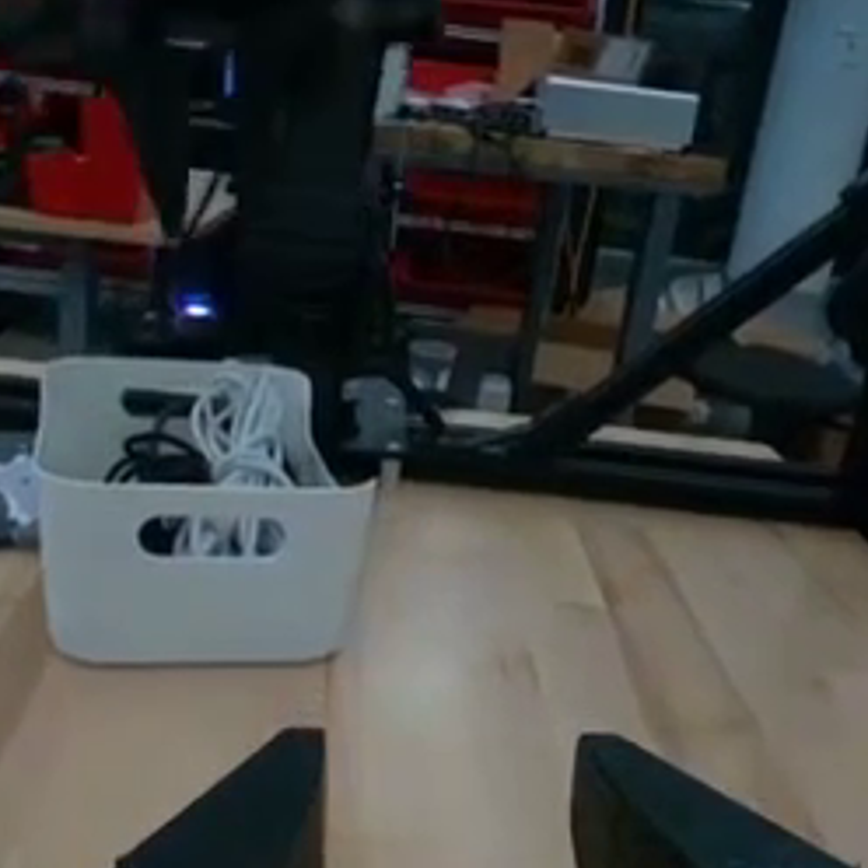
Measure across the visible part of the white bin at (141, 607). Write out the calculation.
Actual size ~ 12.5 cm
Opposite edges: (43, 511), (369, 511)
Size in the image = 369 - 43 = 326 px
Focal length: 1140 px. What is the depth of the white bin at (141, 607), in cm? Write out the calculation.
Distance = focal length * actual size / size in the image = 1140 * 12.5 / 326 = 43.7 cm
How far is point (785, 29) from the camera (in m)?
3.590
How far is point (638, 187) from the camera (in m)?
2.096
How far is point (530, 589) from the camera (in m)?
0.587
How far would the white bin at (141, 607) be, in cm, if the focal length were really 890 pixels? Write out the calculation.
Distance = focal length * actual size / size in the image = 890 * 12.5 / 326 = 34.1 cm
